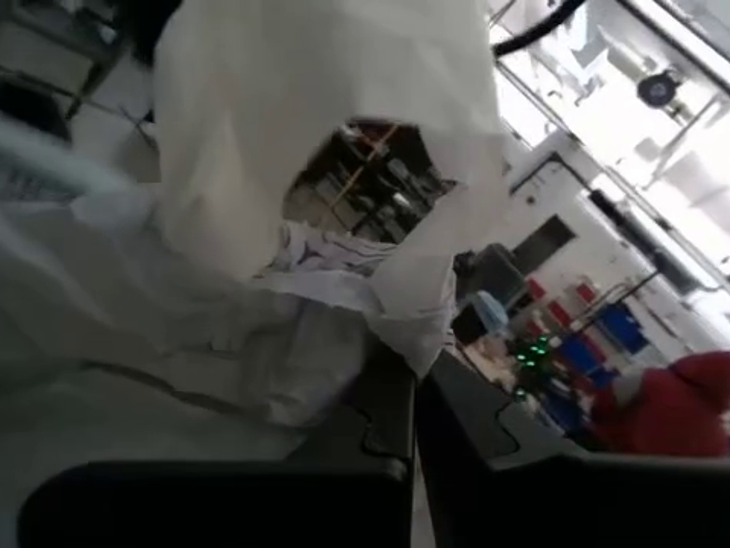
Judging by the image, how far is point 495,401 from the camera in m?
0.075

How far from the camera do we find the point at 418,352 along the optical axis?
3.61 inches

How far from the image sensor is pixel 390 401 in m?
0.075

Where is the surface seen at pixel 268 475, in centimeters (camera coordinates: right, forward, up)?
(-0.7, 3.6, -1.5)

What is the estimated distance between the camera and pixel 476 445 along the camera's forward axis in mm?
63

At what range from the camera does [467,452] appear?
65 mm

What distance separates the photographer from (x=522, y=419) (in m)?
0.069

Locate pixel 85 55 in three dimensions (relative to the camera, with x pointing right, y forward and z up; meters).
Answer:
(-1.431, 2.498, 1.117)

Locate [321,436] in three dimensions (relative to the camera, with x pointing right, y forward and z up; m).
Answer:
(-0.006, 0.065, -0.021)

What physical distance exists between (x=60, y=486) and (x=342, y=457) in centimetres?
3.1

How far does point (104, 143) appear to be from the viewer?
2.748m

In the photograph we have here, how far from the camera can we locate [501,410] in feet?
0.235

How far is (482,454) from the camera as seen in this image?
6.0cm
